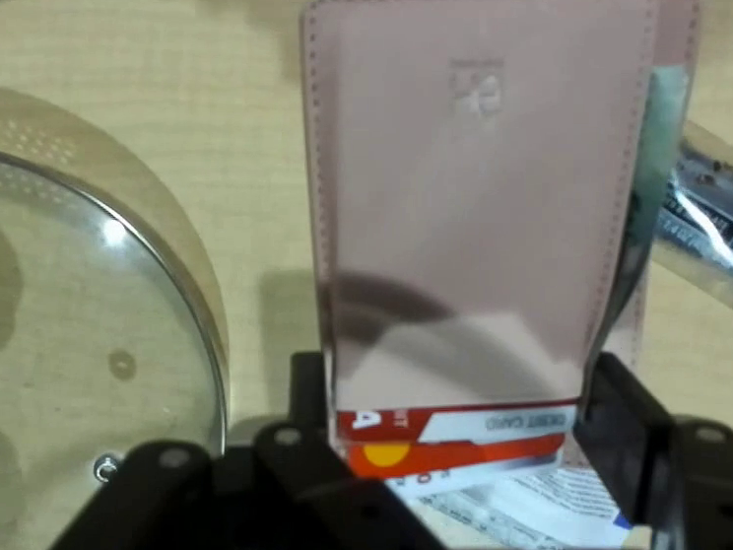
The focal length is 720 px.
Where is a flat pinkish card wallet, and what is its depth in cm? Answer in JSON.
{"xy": [480, 197], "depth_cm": 14.1}
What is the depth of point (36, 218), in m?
0.292
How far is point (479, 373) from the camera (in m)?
0.155
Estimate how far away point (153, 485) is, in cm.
10.7
